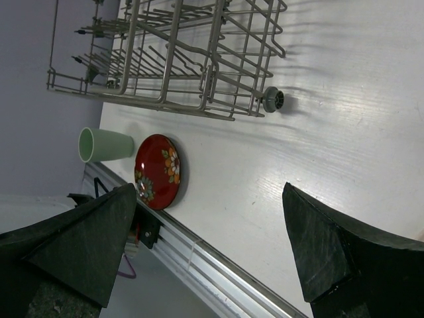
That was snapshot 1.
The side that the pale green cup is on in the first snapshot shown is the left.
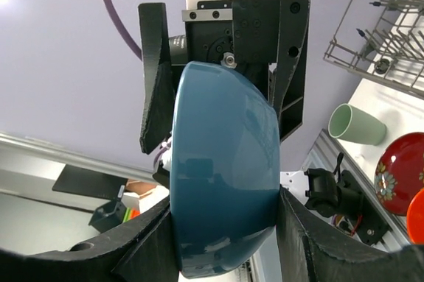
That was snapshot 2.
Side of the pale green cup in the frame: right.
